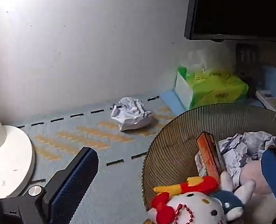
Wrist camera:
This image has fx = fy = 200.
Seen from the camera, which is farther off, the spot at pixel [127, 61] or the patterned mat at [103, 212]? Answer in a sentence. Seen from the camera, of the spot at pixel [127, 61] and the patterned mat at [103, 212] the further one is the spot at pixel [127, 61].
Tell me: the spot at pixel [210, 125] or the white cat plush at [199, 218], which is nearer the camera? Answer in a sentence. Weighing the spot at pixel [210, 125] against the white cat plush at [199, 218] for camera distance, the nearer is the white cat plush at [199, 218].
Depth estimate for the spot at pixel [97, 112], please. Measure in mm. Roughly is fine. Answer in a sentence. In camera coordinates, the spot at pixel [97, 112] has a depth of 374 mm.
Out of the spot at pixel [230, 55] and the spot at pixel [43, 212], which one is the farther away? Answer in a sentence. Of the spot at pixel [230, 55] and the spot at pixel [43, 212], the one sitting further away is the spot at pixel [230, 55].
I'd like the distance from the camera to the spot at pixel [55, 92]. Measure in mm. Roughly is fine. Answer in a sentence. The spot at pixel [55, 92] lies at roughly 339 mm from the camera.
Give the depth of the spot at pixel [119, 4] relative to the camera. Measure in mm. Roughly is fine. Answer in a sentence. In camera coordinates, the spot at pixel [119, 4] has a depth of 291 mm.
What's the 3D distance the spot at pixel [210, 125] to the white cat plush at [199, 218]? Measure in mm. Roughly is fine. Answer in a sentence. The Euclidean distance from the spot at pixel [210, 125] to the white cat plush at [199, 218] measures 180 mm.
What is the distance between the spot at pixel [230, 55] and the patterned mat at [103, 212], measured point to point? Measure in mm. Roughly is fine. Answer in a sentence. The distance of the spot at pixel [230, 55] from the patterned mat at [103, 212] is about 398 mm.
